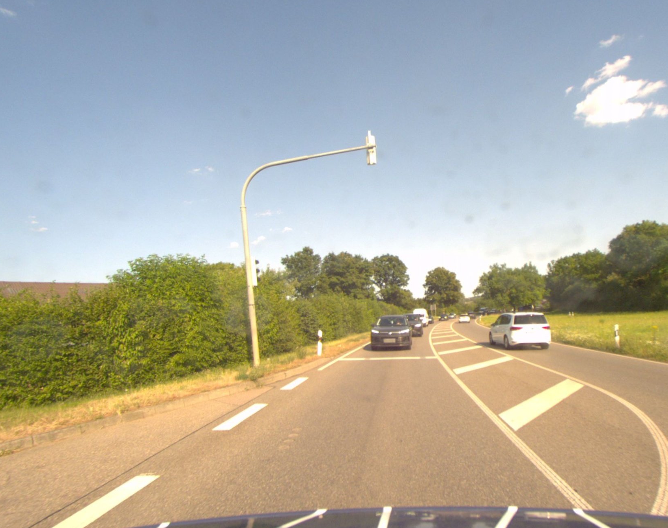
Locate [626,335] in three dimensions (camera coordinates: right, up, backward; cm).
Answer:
(1258, -295, -1400)

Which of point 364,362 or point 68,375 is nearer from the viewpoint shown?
point 68,375

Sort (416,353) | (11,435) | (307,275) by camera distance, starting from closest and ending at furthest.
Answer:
(11,435), (416,353), (307,275)

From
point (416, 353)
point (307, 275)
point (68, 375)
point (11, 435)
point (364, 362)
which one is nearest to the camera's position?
point (11, 435)

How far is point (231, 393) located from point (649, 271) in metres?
88.2

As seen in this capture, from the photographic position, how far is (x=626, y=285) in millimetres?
70792

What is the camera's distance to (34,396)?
857 cm

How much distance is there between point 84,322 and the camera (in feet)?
32.1

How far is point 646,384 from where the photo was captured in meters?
7.20

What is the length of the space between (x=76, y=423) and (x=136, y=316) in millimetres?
4315

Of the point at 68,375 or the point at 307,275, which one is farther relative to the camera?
the point at 307,275

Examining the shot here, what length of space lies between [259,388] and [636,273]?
265 feet

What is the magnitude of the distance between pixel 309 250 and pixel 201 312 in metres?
71.1

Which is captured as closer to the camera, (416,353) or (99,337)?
(99,337)

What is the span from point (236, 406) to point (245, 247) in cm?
515

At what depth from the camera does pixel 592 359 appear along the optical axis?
38.0ft

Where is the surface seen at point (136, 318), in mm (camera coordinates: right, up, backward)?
(-5054, -1511, -10477)

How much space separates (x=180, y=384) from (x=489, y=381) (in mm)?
8128

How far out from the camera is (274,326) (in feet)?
51.6

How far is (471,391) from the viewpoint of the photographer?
7405mm

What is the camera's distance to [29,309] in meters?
9.25

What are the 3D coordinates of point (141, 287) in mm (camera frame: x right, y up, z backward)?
(-5379, -773, -11594)

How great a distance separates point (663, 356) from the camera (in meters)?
9.88
